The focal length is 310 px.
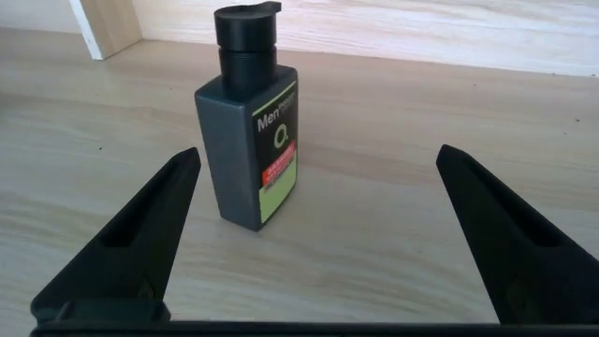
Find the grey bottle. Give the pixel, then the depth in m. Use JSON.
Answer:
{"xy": [249, 126], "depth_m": 0.162}

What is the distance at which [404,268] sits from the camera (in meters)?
0.194

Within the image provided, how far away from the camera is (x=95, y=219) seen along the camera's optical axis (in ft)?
0.733

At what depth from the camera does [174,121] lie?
328mm

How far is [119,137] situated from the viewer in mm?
304

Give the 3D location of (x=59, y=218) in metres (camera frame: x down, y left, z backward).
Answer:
(0.038, 0.177, -0.224)

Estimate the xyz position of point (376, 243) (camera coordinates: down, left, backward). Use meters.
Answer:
(0.052, -0.053, -0.209)

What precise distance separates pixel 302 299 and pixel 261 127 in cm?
10.2

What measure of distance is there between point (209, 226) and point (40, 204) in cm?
13.7

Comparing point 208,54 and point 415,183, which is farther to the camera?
point 208,54

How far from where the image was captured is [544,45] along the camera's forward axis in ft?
1.342

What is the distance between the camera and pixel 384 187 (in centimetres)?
25.2

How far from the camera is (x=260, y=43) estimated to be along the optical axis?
152mm

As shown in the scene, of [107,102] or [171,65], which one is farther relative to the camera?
[171,65]

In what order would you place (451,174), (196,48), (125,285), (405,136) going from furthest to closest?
(196,48)
(405,136)
(451,174)
(125,285)

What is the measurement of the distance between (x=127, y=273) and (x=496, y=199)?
100mm

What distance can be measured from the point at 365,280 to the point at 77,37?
637mm

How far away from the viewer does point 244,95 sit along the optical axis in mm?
159
